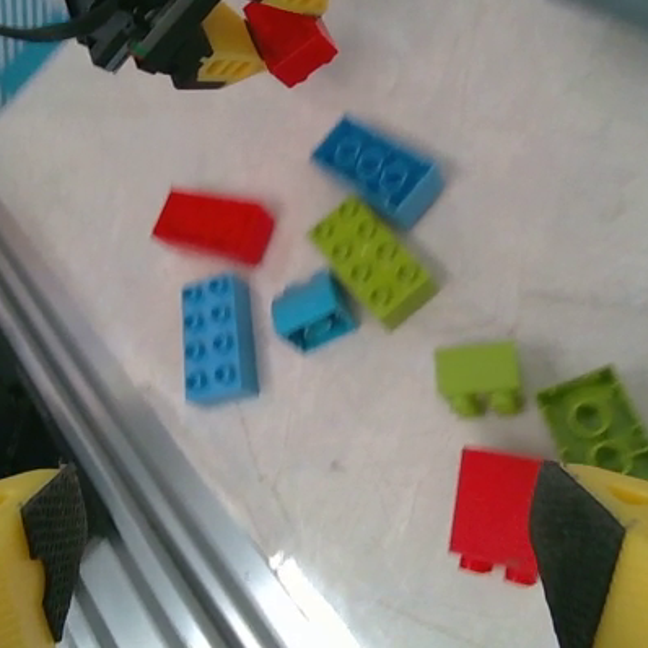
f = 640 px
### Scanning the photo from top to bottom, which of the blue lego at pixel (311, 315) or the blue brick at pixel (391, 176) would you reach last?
The blue lego.

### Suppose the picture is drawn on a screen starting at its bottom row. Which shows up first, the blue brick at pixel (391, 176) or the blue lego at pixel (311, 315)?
The blue lego.

